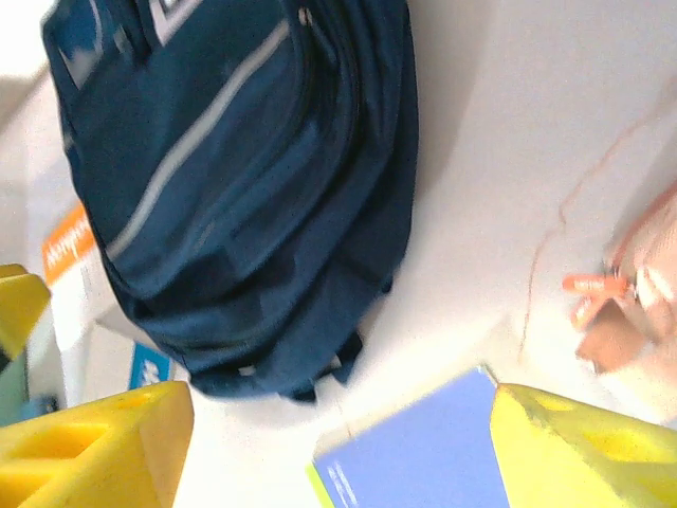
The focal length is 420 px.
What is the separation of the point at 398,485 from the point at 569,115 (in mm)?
237

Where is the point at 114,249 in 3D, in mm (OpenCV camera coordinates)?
(-175, -4, 327)

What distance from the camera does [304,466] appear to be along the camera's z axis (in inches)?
11.65

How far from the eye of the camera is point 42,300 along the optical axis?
0.201 meters

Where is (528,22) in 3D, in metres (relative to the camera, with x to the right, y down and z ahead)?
(0.110, -0.132, 0.235)

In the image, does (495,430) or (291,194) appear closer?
(495,430)

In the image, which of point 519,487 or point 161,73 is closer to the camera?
point 519,487

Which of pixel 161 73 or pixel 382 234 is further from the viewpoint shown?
pixel 161 73

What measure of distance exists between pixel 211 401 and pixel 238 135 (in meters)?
0.223

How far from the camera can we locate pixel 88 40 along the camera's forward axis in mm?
368

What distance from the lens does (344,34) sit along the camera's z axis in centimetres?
22.0

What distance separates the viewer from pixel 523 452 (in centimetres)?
8.0

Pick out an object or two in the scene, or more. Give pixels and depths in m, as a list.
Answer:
- student bag (243, 180): 0.250 m
- purple notebook (423, 460): 0.249 m

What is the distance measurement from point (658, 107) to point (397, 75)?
0.128 m

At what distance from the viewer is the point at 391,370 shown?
0.869 feet

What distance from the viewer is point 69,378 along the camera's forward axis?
1.545 ft

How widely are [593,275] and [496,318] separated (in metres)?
0.054

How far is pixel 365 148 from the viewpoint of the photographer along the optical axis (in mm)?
223
